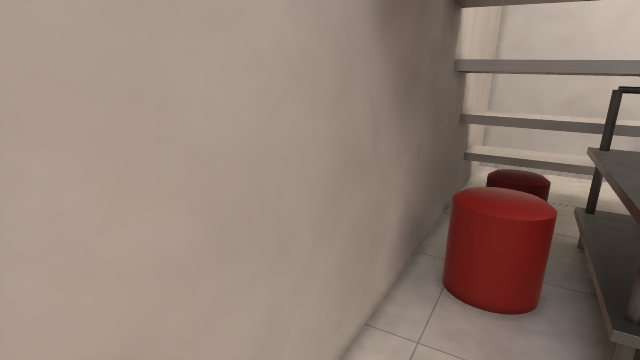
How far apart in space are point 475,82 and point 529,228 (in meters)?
1.500

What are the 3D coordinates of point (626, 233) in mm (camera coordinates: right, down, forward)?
(1174, 205, 1446)

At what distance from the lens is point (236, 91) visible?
0.494 m

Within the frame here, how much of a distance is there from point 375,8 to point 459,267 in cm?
86.2

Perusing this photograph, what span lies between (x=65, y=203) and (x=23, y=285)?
7.2 centimetres

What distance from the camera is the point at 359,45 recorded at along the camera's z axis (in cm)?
80.1

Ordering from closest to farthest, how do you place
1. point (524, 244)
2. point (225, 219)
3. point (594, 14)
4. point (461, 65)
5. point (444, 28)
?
point (225, 219) < point (524, 244) < point (444, 28) < point (461, 65) < point (594, 14)

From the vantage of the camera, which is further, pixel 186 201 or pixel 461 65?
pixel 461 65

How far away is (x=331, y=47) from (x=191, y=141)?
367 millimetres

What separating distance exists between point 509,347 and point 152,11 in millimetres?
1159

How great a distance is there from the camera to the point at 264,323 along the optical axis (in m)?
0.641

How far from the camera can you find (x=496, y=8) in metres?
2.721

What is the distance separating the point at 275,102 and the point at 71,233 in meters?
0.326

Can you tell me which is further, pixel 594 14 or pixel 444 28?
pixel 594 14

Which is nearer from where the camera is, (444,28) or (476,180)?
(444,28)

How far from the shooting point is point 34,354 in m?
0.325

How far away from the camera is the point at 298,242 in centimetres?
70.1

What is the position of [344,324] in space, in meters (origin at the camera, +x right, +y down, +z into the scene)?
(0.064, 0.376, 0.981)

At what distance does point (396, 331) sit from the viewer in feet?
3.621

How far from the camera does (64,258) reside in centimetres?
33.5

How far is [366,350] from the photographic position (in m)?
1.022

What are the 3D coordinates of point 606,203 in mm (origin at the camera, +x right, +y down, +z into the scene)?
(1810, 148, 2385)

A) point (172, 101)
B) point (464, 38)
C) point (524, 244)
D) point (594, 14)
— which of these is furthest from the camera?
point (594, 14)
